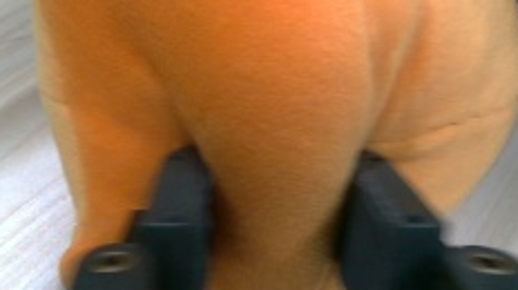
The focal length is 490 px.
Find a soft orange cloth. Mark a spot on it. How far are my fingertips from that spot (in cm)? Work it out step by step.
Where the fingertips would meet: at (273, 195), depth: about 11.4 cm
Soft orange cloth: at (282, 30), depth: about 7.4 cm
Forward = object depth - fingertip depth = 7.4 - 11.4 = -4.0 cm
Right of the fingertips: about -0.2 cm
Down from the fingertips: about -2.8 cm
Total distance = sqrt(forward^2 + right^2 + down^2) = sqrt((-4.0)^2 + (-0.2)^2 + (-2.8)^2) = 4.9 cm
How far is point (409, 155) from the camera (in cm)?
9.9
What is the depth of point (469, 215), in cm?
18.5
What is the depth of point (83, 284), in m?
0.065
